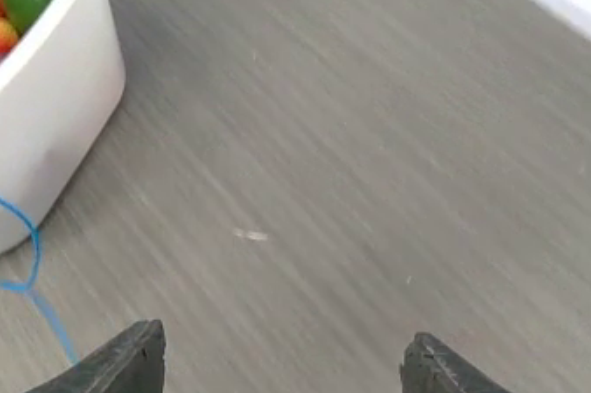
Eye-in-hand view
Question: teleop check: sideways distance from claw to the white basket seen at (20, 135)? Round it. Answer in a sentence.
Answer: For the fingers to line up with the white basket seen at (20, 135), the hand should shift 0.16 m to the left.

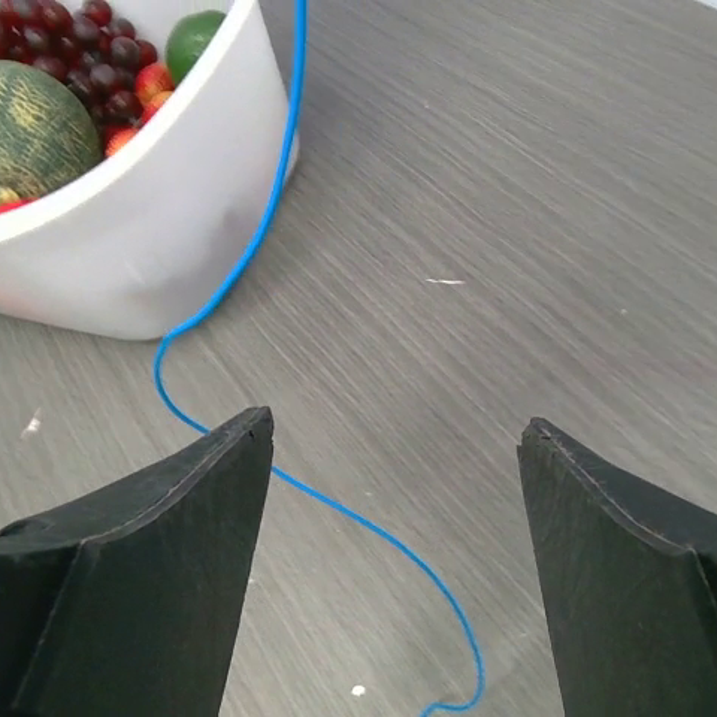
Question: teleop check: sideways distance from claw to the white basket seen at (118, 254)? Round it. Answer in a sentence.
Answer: For the fingers to line up with the white basket seen at (118, 254), the hand should shift 0.15 m to the left.

